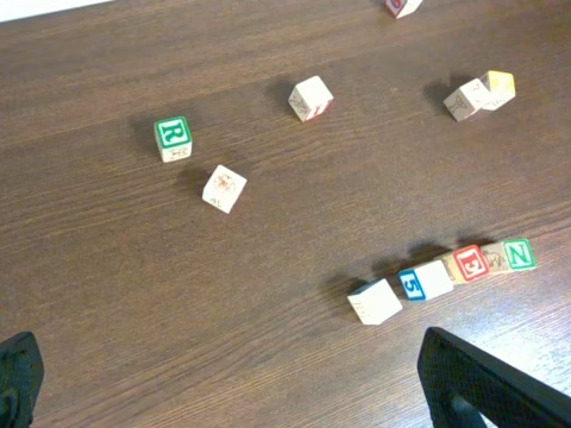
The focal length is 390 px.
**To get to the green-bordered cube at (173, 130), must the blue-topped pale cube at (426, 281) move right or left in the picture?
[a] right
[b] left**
b

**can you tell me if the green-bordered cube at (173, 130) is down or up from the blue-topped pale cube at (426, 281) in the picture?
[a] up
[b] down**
a

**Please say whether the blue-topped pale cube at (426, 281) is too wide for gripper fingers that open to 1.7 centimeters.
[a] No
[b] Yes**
b

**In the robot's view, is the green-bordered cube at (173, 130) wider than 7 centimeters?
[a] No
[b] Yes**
a

